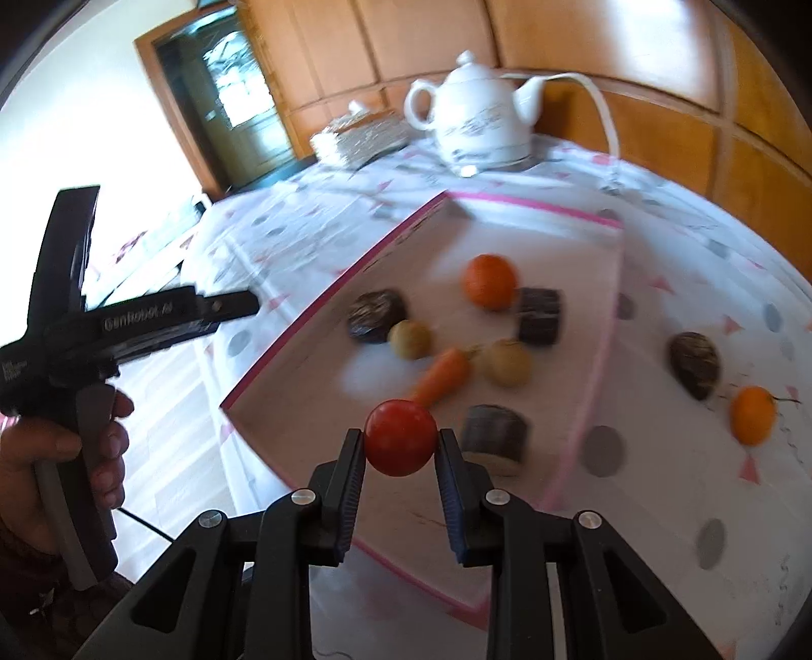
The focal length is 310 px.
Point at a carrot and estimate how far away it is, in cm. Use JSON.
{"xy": [449, 372], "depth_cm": 16.9}
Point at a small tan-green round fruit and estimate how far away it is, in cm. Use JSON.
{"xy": [410, 337], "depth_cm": 18.7}
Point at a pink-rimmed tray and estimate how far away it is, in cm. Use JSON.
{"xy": [317, 384], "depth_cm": 20.9}
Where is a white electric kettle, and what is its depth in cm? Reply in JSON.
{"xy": [480, 122], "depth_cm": 32.4}
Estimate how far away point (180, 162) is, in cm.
180.8
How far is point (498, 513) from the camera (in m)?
0.068
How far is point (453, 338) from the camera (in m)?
0.206
